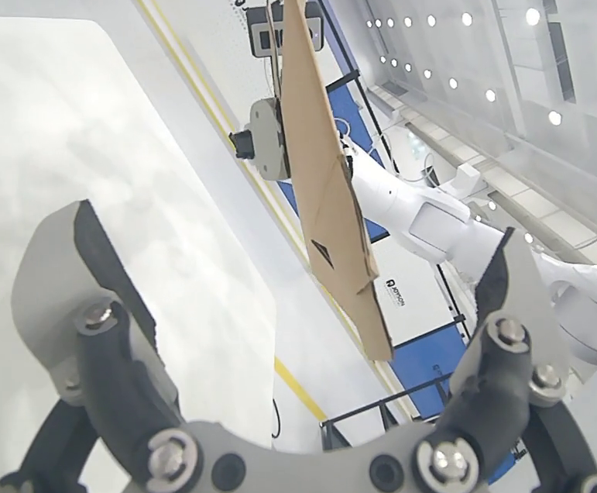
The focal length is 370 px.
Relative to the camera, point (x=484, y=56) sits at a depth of 5.23 metres.
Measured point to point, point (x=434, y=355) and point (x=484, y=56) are 4.45 metres apart.
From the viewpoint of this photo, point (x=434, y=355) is 3.88 metres away.
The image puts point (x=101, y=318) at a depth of 0.08 metres.
